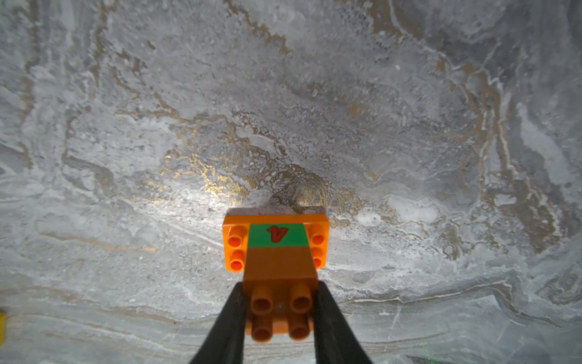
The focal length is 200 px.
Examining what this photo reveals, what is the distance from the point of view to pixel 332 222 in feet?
0.437

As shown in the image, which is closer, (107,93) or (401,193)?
(107,93)

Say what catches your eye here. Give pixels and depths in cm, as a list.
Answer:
- square orange brick (278, 274): 8.4 cm
- green brick (276, 234): 10.7 cm

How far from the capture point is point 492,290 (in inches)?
6.44

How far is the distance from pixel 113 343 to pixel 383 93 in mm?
249

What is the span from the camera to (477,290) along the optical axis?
163mm

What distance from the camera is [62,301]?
0.140 m

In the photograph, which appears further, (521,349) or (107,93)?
(521,349)

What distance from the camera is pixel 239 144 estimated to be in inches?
4.44

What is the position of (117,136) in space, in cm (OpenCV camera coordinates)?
(-8.7, -2.0, 10.7)

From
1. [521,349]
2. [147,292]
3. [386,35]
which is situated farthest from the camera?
[521,349]

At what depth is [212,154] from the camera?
114mm

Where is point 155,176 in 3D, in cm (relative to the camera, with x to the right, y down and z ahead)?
(-7.1, -0.1, 11.6)

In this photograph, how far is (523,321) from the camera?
17.8 centimetres

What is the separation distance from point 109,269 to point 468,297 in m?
0.269

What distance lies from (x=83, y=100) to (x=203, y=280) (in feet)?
0.389

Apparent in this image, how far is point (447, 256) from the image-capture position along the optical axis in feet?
0.490

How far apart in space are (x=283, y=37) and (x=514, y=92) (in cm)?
13.1
